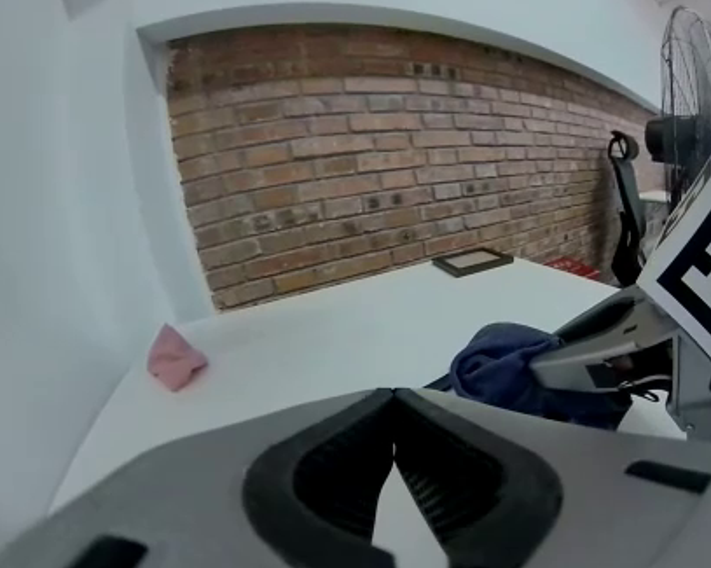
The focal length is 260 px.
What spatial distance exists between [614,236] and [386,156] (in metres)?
1.657

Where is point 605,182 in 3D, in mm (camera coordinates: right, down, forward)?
(1438, -574, 1059)

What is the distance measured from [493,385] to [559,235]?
4.093 feet

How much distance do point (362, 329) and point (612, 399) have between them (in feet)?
1.022

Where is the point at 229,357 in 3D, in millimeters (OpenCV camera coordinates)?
(-187, 110, 376)

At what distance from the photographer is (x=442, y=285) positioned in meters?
0.477

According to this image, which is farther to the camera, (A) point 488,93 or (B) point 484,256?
(A) point 488,93

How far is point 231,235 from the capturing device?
67.1 centimetres

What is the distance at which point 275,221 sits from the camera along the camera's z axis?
69.2cm

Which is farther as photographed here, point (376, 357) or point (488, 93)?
point (488, 93)

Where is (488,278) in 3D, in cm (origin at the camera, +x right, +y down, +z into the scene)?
(25.4, -0.7, 46.5)

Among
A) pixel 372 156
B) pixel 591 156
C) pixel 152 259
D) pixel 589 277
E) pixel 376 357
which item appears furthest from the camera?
pixel 591 156

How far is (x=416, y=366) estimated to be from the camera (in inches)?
11.45

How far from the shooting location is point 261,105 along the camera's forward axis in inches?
23.28

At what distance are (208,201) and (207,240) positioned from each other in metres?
0.100

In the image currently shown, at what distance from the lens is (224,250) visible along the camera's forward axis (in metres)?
0.678

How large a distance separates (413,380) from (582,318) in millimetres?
176

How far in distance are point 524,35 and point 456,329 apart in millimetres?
1024

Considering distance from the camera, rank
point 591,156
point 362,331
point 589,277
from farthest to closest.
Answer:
point 591,156
point 589,277
point 362,331

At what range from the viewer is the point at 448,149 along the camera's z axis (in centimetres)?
76.2

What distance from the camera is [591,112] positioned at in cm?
90.0

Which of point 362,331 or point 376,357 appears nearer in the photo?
point 376,357

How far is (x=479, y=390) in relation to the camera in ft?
0.663
